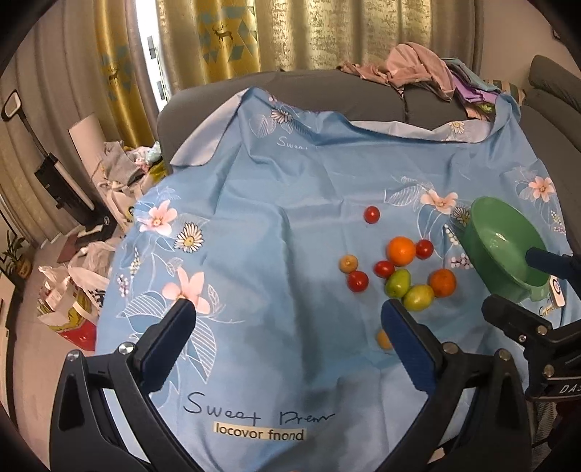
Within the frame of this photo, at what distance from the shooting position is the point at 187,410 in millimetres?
182

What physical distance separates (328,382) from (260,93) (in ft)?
1.993

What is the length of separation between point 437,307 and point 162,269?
1.394 ft

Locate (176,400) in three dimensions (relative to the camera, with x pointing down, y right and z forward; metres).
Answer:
(0.199, -0.140, 0.189)

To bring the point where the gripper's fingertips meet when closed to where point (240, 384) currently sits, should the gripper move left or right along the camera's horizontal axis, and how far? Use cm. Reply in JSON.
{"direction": "left", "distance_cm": 5.8}

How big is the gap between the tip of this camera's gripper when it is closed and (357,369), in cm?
14.5

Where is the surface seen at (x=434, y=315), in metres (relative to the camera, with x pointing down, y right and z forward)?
(0.107, 0.197, 0.247)

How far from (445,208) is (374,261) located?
181 millimetres

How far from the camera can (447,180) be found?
428 mm

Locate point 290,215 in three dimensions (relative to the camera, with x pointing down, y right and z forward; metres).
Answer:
(-0.037, -0.001, 0.372)

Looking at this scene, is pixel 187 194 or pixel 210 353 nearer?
pixel 210 353

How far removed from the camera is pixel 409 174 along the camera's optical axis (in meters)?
0.456

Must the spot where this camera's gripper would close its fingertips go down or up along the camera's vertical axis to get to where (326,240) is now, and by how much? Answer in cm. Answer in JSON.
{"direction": "up", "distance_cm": 3.0}

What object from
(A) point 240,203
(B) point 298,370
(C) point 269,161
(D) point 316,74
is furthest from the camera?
(D) point 316,74

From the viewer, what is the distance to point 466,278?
0.251 metres

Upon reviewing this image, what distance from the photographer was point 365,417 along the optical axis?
0.165 metres

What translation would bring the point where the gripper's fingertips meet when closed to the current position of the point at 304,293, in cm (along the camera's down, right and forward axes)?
(4.0, 1.8, 16.2)

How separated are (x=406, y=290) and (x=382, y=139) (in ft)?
1.617

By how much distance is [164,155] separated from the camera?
563 mm

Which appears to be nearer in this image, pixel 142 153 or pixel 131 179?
pixel 131 179

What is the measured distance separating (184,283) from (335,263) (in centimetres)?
22.9

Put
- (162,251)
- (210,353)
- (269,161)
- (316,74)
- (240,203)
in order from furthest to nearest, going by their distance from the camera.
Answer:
(316,74) → (269,161) → (240,203) → (162,251) → (210,353)

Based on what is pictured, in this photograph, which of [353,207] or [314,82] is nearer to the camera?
[353,207]

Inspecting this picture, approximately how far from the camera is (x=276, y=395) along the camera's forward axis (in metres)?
0.202

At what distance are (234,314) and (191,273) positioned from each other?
0.098 m

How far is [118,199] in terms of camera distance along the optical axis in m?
0.503

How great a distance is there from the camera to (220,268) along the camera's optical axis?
0.320 metres
